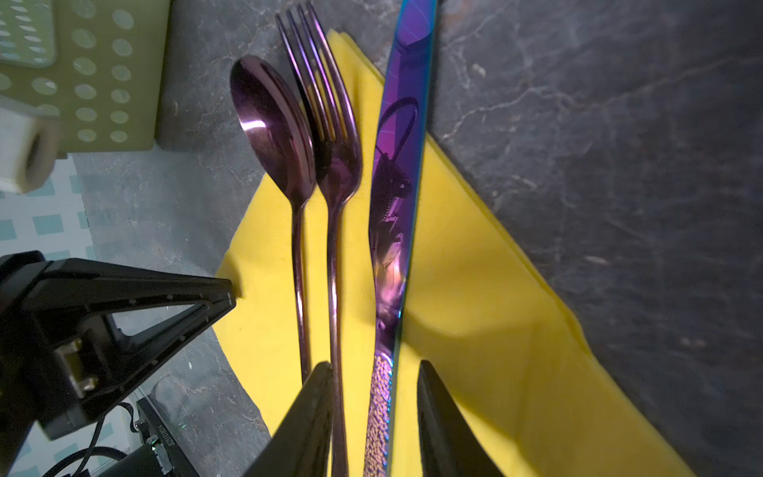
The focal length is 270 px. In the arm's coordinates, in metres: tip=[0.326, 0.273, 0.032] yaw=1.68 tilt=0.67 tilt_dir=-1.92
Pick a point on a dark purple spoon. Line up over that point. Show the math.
Dark purple spoon: at (272, 123)
Going straight down, the gripper lands at: (392, 359)
Gap right in the picture ≈ -0.041 m
Gap up in the picture ≈ 0.085 m
Picture right, in the arm's axes = (cos(yaw), sin(yaw)) = (cos(1.68), sin(1.68)) = (-0.109, 0.994)
Picture up, in the arm's axes = (-sin(yaw), cos(yaw)) = (-0.994, -0.109)
Move = gap right × picture right + gap up × picture up = -0.041 × (-0.109, 0.994) + 0.085 × (-0.994, -0.109) = (-0.080, -0.050) m
New position = tip + move = (0.326, 0.273) + (-0.080, -0.050) = (0.246, 0.223) m
Length of the move = √((-0.080)² + (-0.050)²) = 0.094 m
Already lined up (within 0.02 m)? 0.094 ≥ 0.02, so no
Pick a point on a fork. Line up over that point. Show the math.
Fork: at (330, 123)
Going straight down, the gripper lands at: (392, 359)
Gap right in the picture ≈ -0.023 m
Gap up in the picture ≈ 0.085 m
Picture right, in the arm's axes = (cos(yaw), sin(yaw)) = (cos(1.68), sin(1.68)) = (-0.109, 0.994)
Picture up, in the arm's axes = (-sin(yaw), cos(yaw)) = (-0.994, -0.109)
Move = gap right × picture right + gap up × picture up = -0.023 × (-0.109, 0.994) + 0.085 × (-0.994, -0.109) = (-0.082, -0.032) m
New position = tip + move = (0.326, 0.273) + (-0.082, -0.032) = (0.244, 0.241) m
Length of the move = √((-0.082)² + (-0.032)²) = 0.088 m
Already lined up (within 0.02 m)? 0.088 ≥ 0.02, so no
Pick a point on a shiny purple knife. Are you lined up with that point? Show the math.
Shiny purple knife: at (396, 165)
Going straight down, the gripper lands at: (392, 359)
Gap right in the picture ≈ 0.003 m
Gap up in the picture ≈ 0.070 m
Picture right, in the arm's axes = (cos(yaw), sin(yaw)) = (cos(1.68), sin(1.68)) = (-0.109, 0.994)
Picture up, in the arm's axes = (-sin(yaw), cos(yaw)) = (-0.994, -0.109)
Move = gap right × picture right + gap up × picture up = 0.003 × (-0.109, 0.994) + 0.070 × (-0.994, -0.109) = (-0.070, -0.005) m
New position = tip + move = (0.326, 0.273) + (-0.070, -0.005) = (0.256, 0.268) m
Length of the move = √((-0.070)² + (-0.005)²) = 0.070 m
Lined up (within 0.02 m)? 0.070 ≥ 0.02, so no
